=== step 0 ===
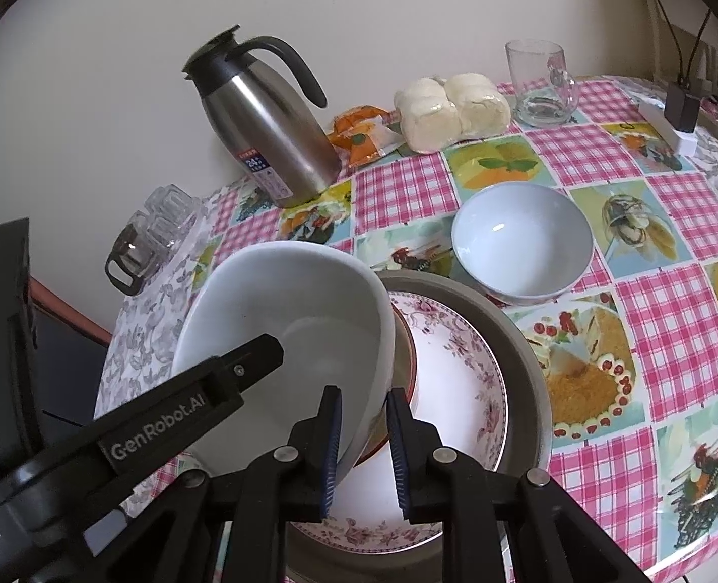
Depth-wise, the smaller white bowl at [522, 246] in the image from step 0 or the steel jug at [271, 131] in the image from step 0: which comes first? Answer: The smaller white bowl.
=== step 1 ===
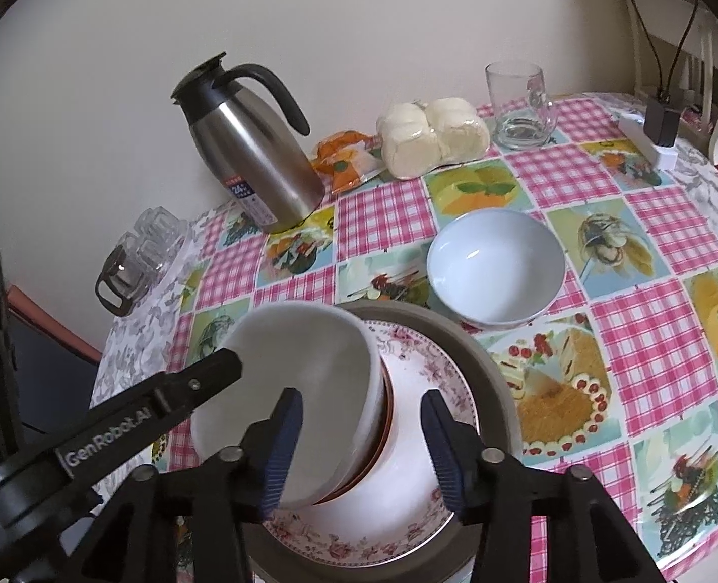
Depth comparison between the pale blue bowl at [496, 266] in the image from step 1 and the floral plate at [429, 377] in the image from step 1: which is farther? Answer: The pale blue bowl.
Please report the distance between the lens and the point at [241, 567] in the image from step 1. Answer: 3.7 centimeters.
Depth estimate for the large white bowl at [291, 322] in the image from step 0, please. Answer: 17.2 centimeters.
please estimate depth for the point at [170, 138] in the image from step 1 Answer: 50.0 centimeters.
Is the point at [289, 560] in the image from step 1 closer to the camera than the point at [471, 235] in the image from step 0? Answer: Yes.
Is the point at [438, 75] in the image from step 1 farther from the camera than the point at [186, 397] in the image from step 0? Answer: Yes.
